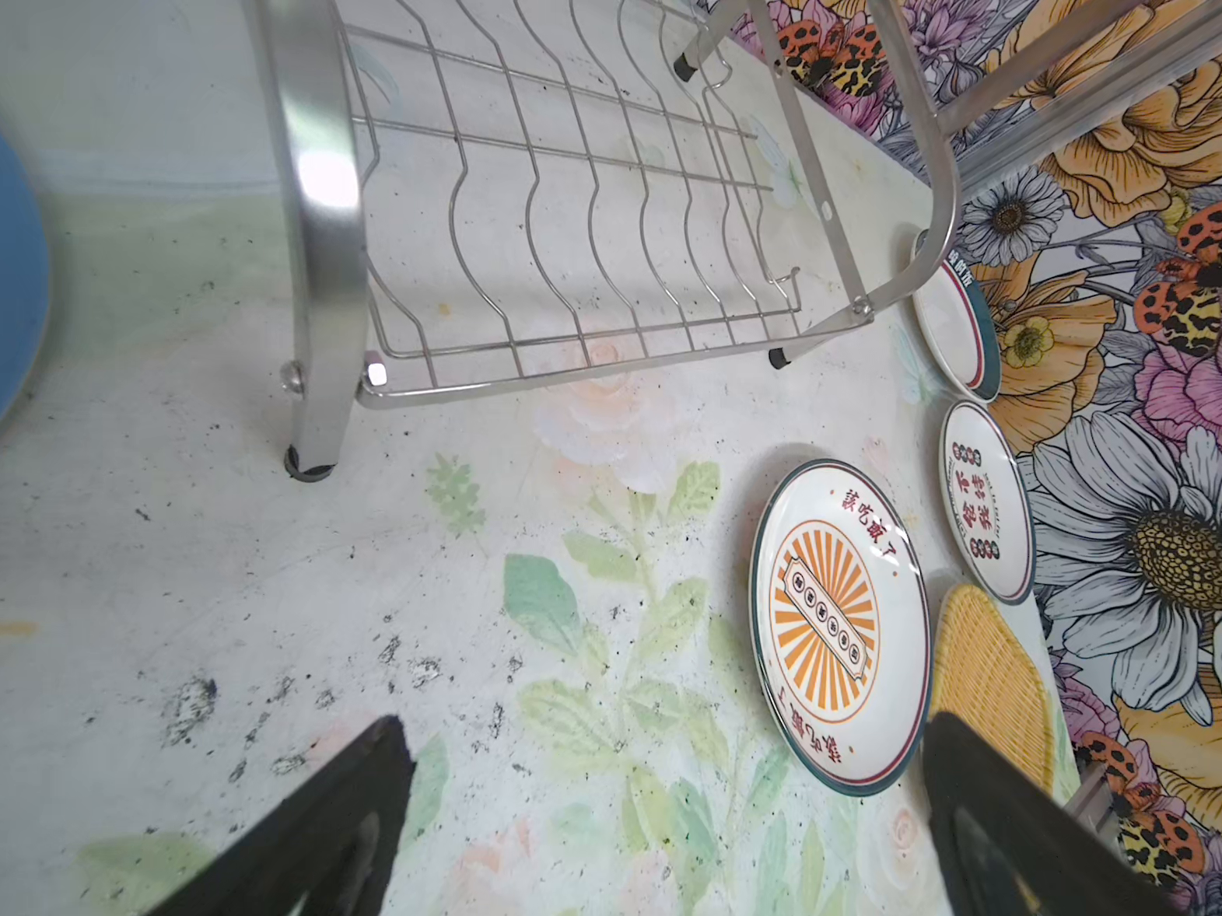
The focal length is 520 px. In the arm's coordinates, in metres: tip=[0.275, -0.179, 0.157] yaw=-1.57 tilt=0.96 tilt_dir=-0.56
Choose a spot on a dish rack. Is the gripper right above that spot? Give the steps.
Dish rack: pixel (513, 147)
Spot straight below the gripper: (442, 680)
Error right in the picture: about 0.006 m
Error up in the picture: about 0.260 m
Picture right, in the arm's axes = (cos(yaw), sin(yaw)) = (cos(-1.57), sin(-1.57)) = (0.001, -1.000)
Picture up, in the arm's axes = (-sin(yaw), cos(yaw)) = (1.000, 0.001)
Move = error right * picture right + error up * picture up = 0.006 * (0.001, -1.000) + 0.260 * (1.000, 0.001) = (0.260, -0.006) m
Target = tip + move = (0.275, -0.179) + (0.260, -0.006) = (0.535, -0.185) m
Length of the move = sqrt(0.260^2 + (-0.006)^2) = 0.260 m
Lined up (within 0.02 m)? 0.260 >= 0.02, so no
